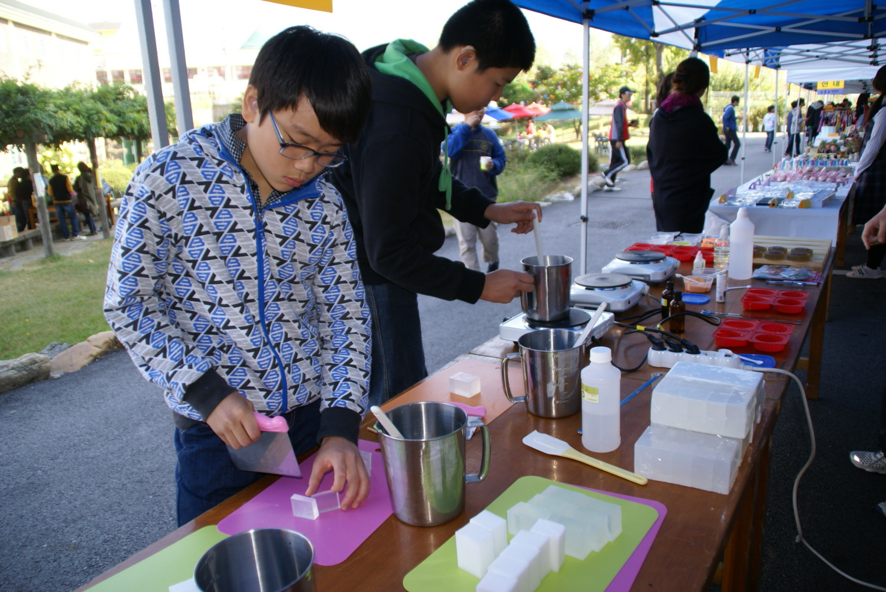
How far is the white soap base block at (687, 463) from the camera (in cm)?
110.6
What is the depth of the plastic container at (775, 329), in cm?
186.0
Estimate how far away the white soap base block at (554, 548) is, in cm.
87.5
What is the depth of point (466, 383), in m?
1.545
